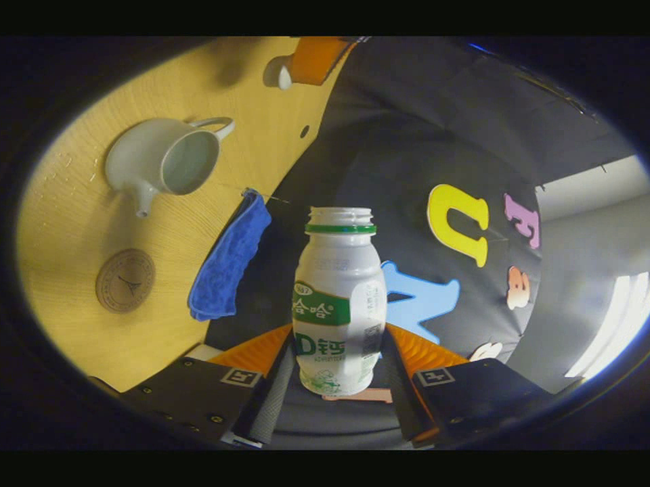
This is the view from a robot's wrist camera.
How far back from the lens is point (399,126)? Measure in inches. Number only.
28.0

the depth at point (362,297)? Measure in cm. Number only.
11.1

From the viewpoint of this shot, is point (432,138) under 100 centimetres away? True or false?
True.

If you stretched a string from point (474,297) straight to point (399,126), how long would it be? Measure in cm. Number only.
74.4

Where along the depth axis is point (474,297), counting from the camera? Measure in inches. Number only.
23.4

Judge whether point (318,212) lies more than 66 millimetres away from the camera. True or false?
True.

